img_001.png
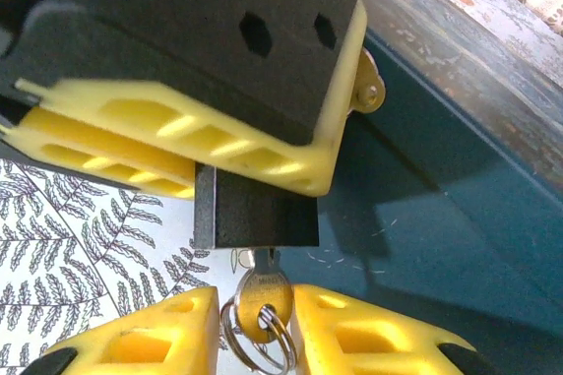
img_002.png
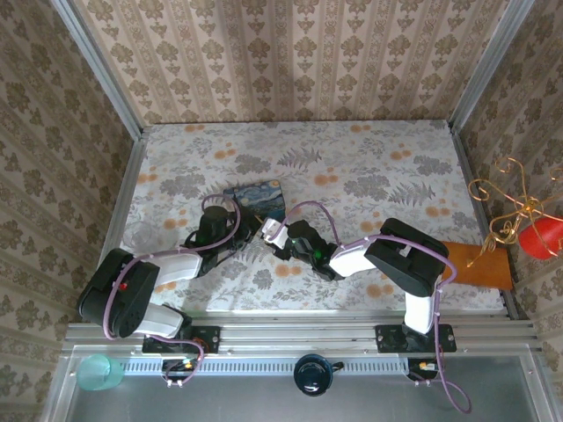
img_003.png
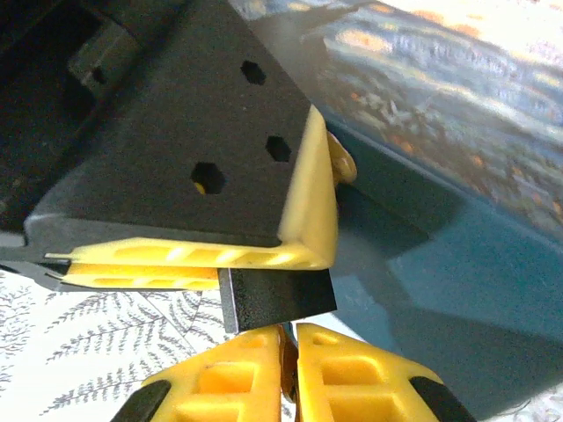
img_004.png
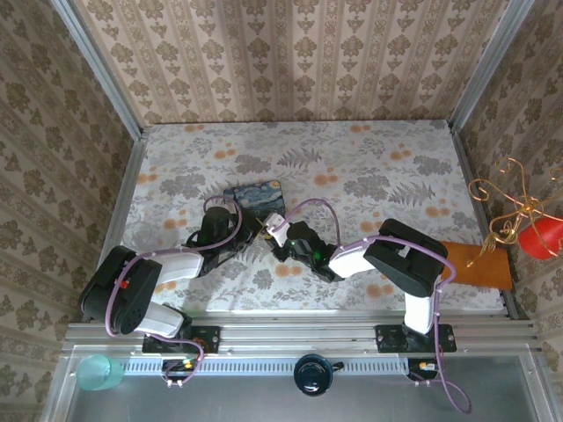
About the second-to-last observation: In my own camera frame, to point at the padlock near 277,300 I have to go up.
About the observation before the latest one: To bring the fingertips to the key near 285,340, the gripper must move 1 mm to the left, 8 mm up and 7 mm back.
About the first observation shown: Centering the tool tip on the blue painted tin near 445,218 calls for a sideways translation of 46 mm to the right.
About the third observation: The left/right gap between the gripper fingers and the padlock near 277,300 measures 3 mm to the left.
